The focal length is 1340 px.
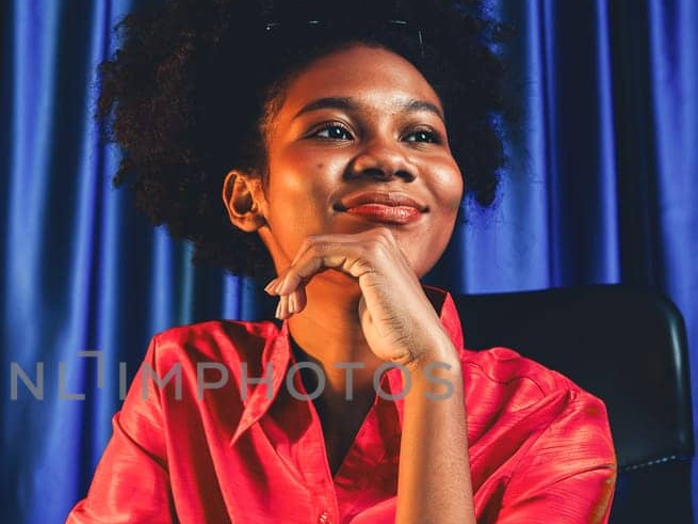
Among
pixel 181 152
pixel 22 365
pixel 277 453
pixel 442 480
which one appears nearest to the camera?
pixel 442 480

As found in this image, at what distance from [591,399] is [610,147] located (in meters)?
0.83

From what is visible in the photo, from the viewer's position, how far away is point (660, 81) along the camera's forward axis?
221cm

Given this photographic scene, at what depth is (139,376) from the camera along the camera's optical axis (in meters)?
1.56

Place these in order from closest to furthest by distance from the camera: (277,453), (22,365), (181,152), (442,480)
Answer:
(442,480), (277,453), (181,152), (22,365)

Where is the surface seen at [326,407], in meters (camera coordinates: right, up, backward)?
(-0.02, -0.16, -1.47)

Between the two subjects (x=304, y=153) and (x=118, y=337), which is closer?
(x=304, y=153)

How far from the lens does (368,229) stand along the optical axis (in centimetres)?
143

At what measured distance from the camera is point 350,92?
1.49m

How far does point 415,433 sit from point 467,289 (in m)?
0.93

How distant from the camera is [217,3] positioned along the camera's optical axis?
1.71 m

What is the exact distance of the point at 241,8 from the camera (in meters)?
1.70

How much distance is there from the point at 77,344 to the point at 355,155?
0.75 metres

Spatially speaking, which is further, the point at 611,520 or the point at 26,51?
the point at 26,51

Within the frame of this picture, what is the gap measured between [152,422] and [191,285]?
643 millimetres

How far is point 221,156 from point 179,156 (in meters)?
0.05

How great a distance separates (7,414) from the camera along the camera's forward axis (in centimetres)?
198

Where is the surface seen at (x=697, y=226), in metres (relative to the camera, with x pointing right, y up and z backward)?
(0.54, 0.05, -2.19)

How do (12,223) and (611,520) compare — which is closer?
(611,520)

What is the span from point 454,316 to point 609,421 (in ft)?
0.65

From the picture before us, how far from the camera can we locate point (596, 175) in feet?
7.18

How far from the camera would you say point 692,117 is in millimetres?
2214

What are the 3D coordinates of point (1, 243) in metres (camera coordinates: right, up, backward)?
(-0.53, 0.03, -2.01)
